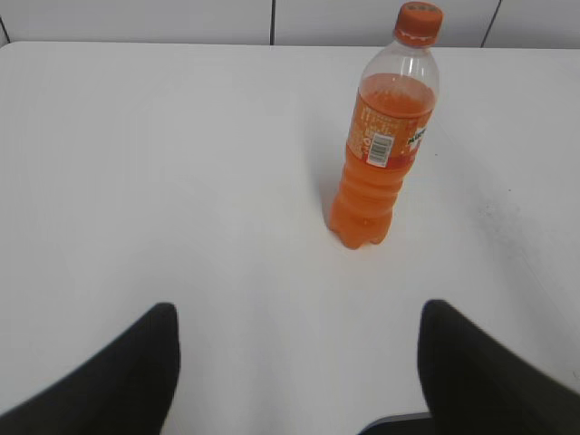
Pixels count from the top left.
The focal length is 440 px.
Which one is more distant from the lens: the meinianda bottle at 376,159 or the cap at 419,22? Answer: the meinianda bottle
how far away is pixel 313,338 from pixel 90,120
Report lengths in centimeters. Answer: roughly 32.1 cm
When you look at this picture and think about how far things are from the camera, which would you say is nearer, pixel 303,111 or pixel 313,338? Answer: pixel 313,338
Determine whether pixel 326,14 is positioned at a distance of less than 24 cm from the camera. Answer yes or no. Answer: no
